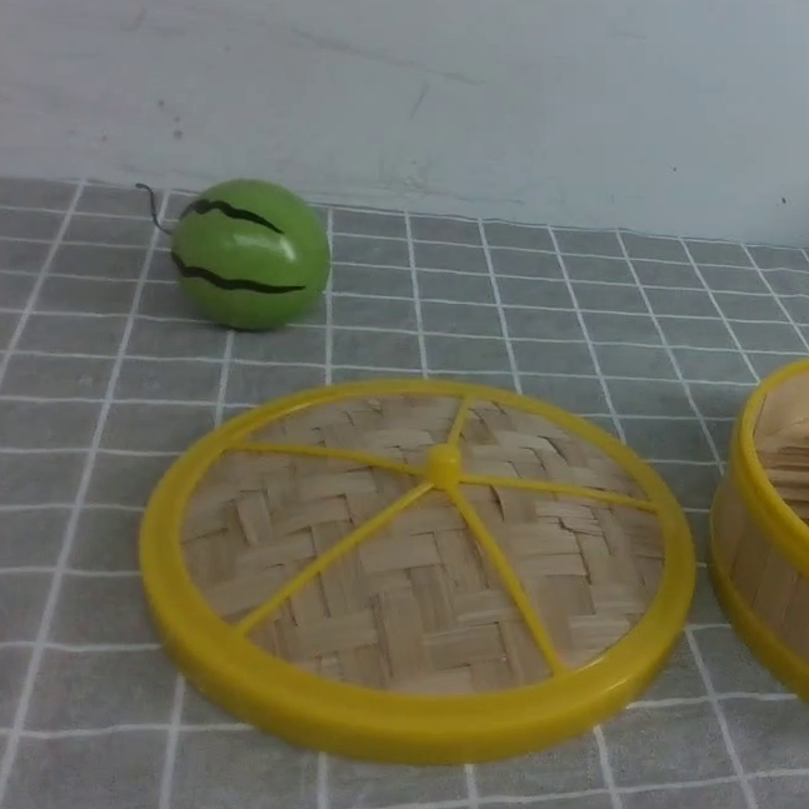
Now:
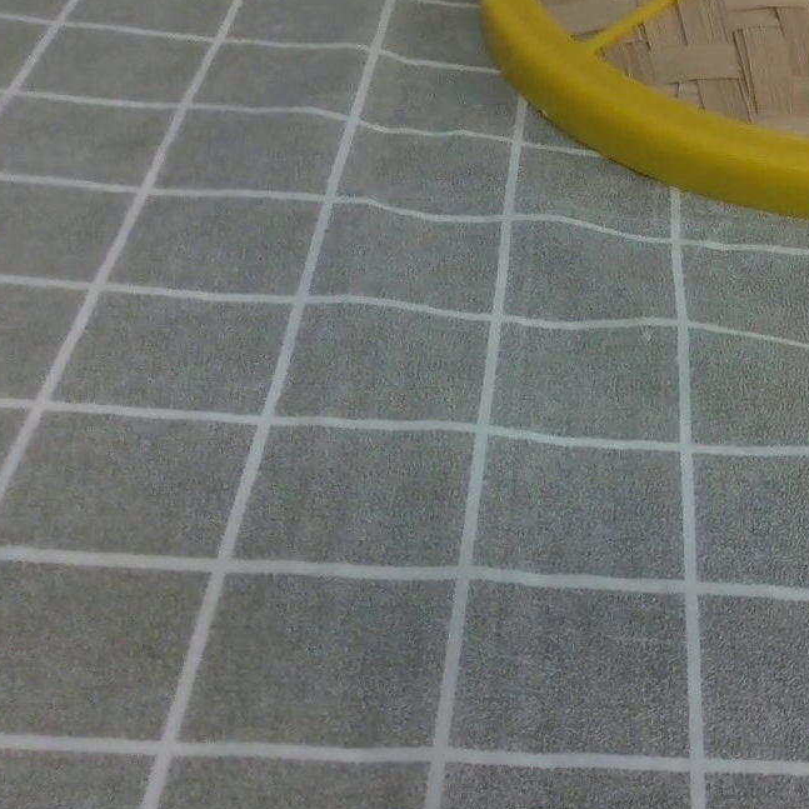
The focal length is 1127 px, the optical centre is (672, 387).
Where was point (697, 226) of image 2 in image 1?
[342, 795]
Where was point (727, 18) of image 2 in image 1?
[365, 583]
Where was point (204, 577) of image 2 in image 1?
out of view
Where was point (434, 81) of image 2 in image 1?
[96, 668]
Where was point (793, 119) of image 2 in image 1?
[425, 679]
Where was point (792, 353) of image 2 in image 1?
out of view
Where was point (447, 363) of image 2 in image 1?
out of view
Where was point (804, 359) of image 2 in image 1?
out of view
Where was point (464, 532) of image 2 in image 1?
out of view
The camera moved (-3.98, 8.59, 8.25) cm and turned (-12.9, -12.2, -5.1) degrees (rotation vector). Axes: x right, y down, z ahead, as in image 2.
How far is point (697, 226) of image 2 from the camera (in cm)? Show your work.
Same point in image 1: (342, 795)
Lens distortion: small
Without the rotation = (342, 795) rotated by (12.9, 12.2, 5.1) degrees = (580, 497)
Parallax in y = 497 - 226 = 271 px
Pixels from centre = 497 - 387 = 110 px
Depth = (focal length * move down - pixels from centre * move ahead) / parallax = (1127 * 8.59 - 110 * 8.25) / 271 = (9680.93 - 907.5) / 271 = 8773.43 / 271 = 32.4 cm
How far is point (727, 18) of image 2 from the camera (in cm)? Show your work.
Same point in image 1: (365, 583)
Lens distortion: small
Without the rotation = (365, 583) rotated by (12.9, 12.2, 5.1) degrees = (611, 308)
Parallax in y = 308 - 18 = 290 px
Pixels from centre = 308 - 387 = -79 px
Depth = (focal length * move down - pixels from centre * move ahead) / parallax = (1127 * 8.59 - (-79) * 8.25) / 290 = (9680.93 - (-651.75)) / 290 = 10332.68 / 290 = 35.6 cm
